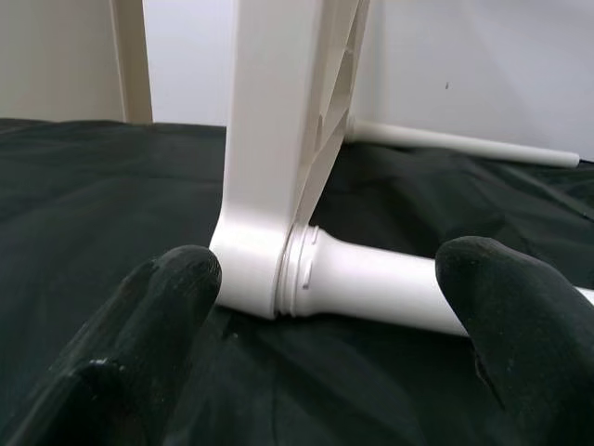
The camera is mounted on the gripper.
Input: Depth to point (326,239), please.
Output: Estimated at 0.196 metres.
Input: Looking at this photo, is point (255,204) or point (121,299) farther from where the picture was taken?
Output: Point (255,204), I'd say.
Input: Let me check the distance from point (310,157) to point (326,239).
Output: My estimate is 0.043 metres.
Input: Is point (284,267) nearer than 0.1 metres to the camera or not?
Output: No
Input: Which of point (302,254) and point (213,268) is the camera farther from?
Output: It would be point (302,254).
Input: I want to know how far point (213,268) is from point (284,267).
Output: Close to 0.088 metres.
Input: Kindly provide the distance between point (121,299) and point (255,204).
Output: ~0.124 metres
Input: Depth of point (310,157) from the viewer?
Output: About 0.196 metres from the camera.
